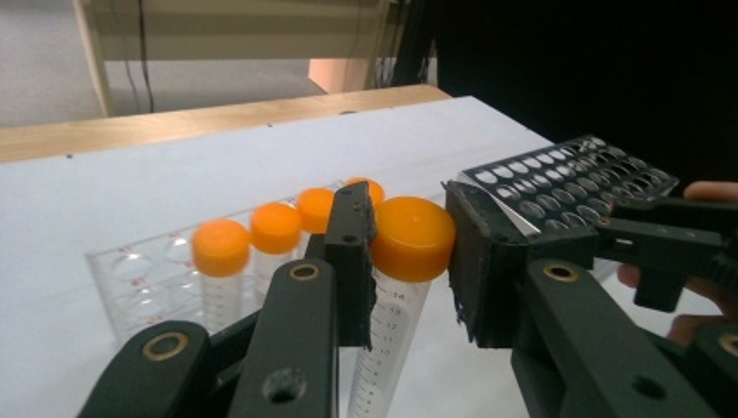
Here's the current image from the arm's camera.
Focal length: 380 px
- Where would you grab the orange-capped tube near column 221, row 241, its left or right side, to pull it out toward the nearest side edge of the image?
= left
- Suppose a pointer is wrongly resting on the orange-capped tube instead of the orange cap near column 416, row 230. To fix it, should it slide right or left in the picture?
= right
